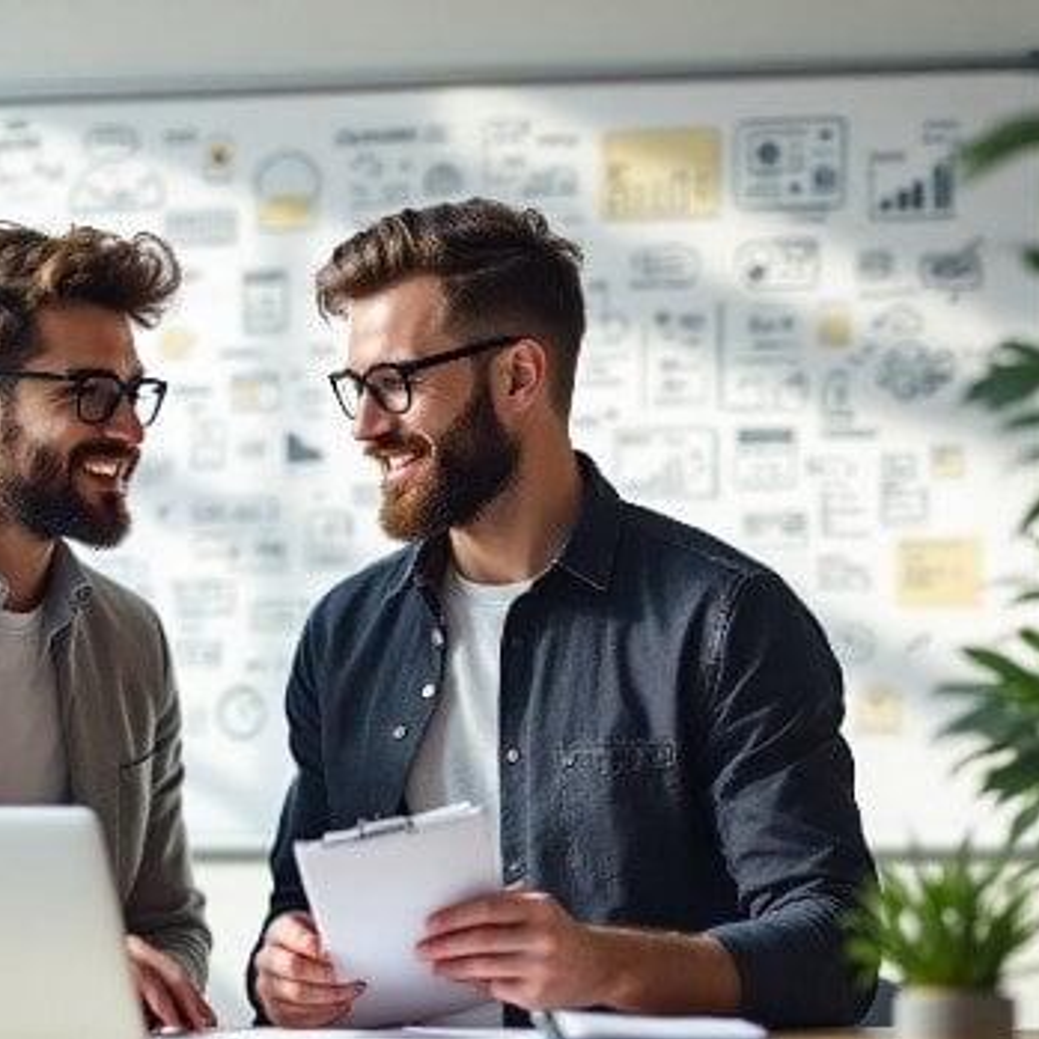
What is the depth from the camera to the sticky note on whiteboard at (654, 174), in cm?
499.6
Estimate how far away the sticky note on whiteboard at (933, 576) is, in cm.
489.5
